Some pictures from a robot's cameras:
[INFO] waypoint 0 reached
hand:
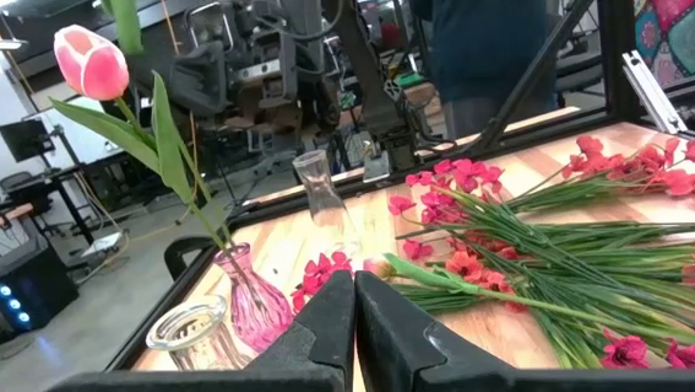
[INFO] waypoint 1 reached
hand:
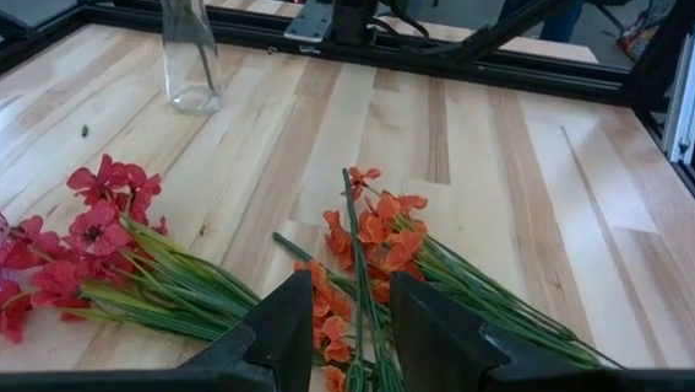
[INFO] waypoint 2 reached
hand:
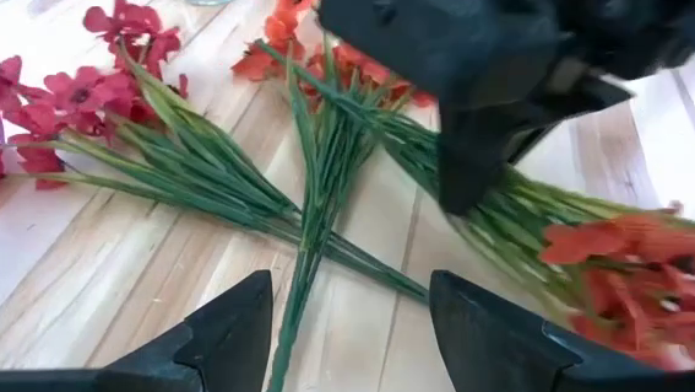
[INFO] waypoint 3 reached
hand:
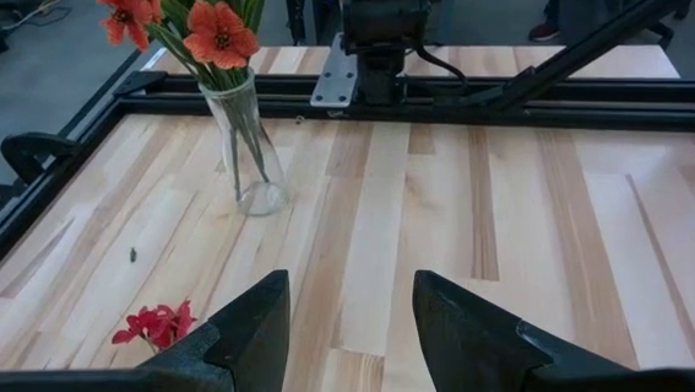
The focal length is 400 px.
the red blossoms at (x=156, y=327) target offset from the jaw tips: 0.134 m to the left / 0.127 m down / 0.164 m forward
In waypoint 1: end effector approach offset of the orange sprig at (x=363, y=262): 0.144 m
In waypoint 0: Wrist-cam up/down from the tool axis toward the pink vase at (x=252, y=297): down
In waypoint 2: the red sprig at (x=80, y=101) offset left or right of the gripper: 0.138 m to the left
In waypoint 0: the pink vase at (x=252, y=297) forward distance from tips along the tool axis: 0.245 m
